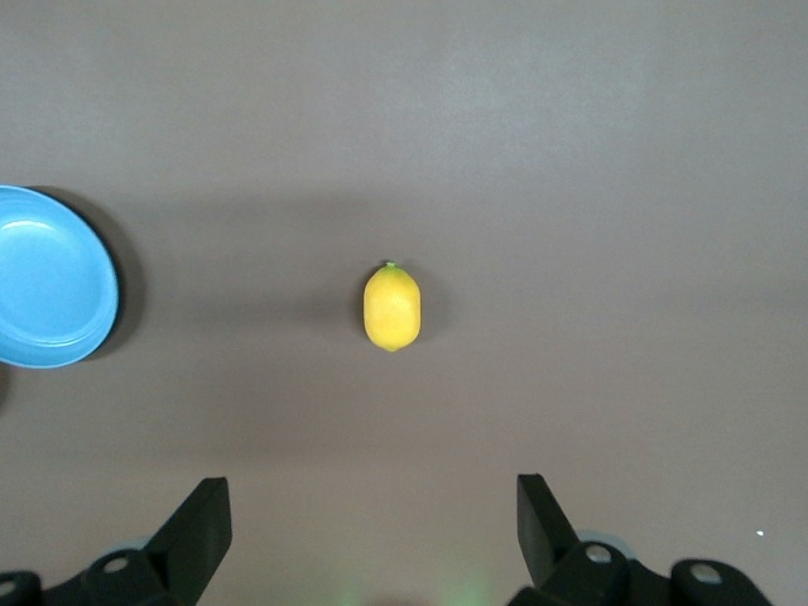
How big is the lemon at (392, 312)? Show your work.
Actual size ≈ 9.2 cm
Edge pixels: (392, 263), (392, 351)
Size in the image = 351 − 263 = 88 px
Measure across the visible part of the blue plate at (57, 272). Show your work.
Actual size ≈ 18.0 cm
Edge pixels: (59, 203), (59, 365)
Size in the image = 365 − 203 = 162 px
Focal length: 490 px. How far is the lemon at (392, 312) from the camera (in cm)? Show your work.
Depth = focal length × actual size ÷ size in the image = 490 × 9.2 ÷ 88 = 51.2 cm
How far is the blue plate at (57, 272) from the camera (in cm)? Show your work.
Depth = focal length × actual size ÷ size in the image = 490 × 18.0 ÷ 162 = 54.4 cm
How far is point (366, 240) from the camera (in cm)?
52.2
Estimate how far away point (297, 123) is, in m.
0.488
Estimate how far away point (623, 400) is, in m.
0.572
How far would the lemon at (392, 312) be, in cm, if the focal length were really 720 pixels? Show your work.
Depth = focal length × actual size ÷ size in the image = 720 × 9.2 ÷ 88 = 75.3 cm
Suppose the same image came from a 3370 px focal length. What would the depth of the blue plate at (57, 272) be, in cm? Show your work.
Depth = focal length × actual size ÷ size in the image = 3370 × 18.0 ÷ 162 = 374.4 cm
